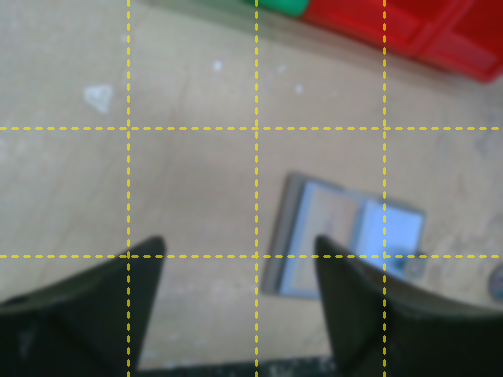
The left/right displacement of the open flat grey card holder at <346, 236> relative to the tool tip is 0.090 m to the right.
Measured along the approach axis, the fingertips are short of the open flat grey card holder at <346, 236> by 0.072 m.
